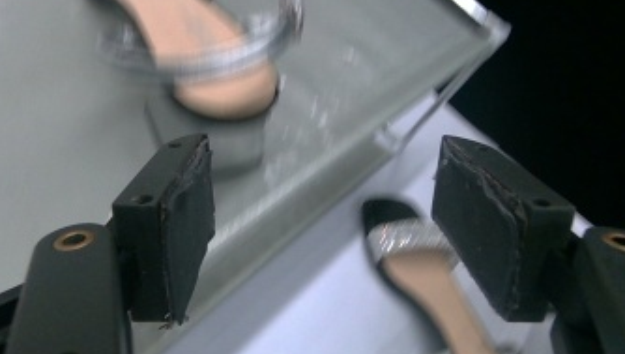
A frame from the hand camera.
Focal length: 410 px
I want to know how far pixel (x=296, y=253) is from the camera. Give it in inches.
15.9
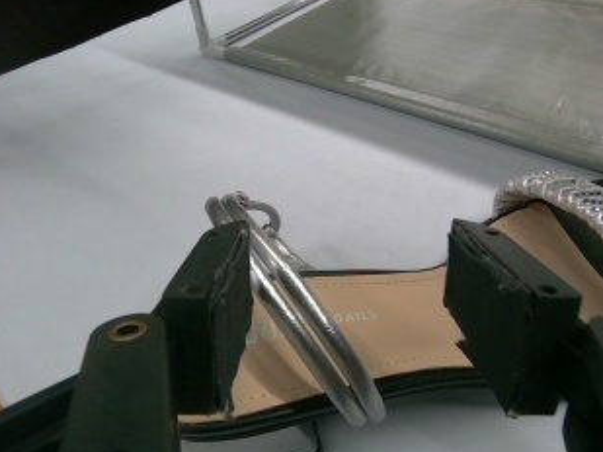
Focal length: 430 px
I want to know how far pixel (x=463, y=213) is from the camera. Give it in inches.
9.1
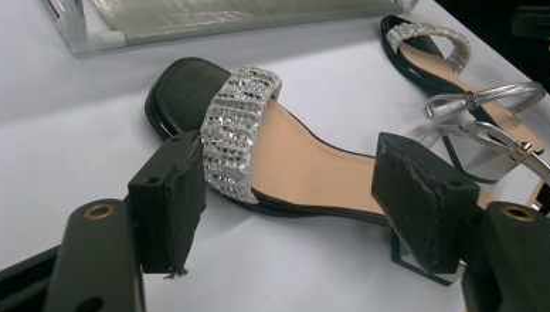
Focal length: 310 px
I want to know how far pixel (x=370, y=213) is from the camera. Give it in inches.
7.2
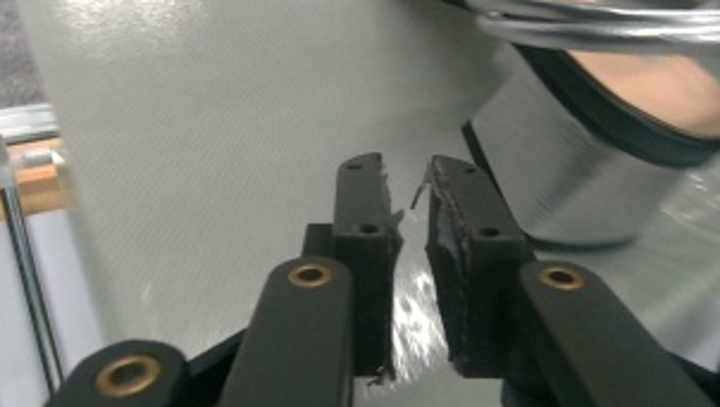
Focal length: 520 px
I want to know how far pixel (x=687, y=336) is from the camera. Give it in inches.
15.5
